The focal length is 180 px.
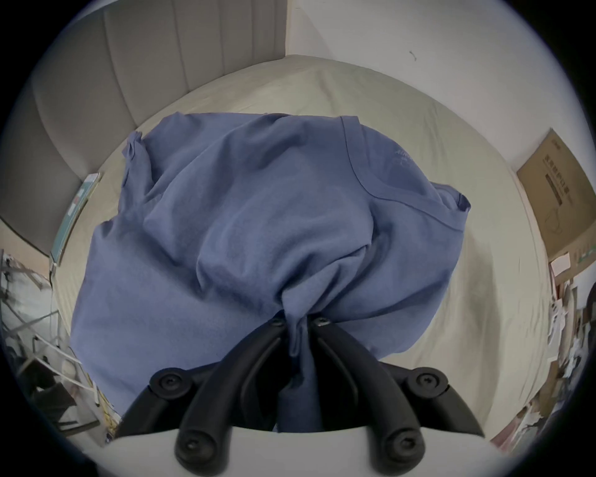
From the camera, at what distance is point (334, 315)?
10.2cm

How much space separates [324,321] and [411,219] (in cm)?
9.7

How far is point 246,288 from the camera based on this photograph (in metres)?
0.097

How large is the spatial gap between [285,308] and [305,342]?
2.2cm

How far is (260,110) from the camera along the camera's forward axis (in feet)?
0.696

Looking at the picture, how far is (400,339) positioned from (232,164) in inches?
6.94

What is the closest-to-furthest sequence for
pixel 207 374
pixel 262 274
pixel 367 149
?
pixel 207 374, pixel 262 274, pixel 367 149

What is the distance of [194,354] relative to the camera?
3.50 inches

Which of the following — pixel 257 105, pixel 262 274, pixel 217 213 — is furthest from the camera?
pixel 257 105

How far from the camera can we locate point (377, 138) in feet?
0.484

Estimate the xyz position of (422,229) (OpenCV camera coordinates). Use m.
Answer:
(0.096, -0.007, 0.115)

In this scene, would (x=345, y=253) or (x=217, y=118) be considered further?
(x=217, y=118)

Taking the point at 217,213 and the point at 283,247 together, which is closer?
the point at 283,247

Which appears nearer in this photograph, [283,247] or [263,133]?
[283,247]

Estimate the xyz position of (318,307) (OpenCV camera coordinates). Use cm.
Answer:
(1.2, 3.9, 9.6)

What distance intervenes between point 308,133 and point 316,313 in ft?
0.459

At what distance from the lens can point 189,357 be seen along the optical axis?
8.8 centimetres

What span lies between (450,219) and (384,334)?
0.376 feet

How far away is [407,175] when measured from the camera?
0.448ft

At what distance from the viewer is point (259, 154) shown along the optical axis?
0.128 meters

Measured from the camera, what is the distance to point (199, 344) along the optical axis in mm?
92

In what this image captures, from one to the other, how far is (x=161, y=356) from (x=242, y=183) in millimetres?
147

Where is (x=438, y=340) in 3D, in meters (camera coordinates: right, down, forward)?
(0.118, 0.086, 0.102)
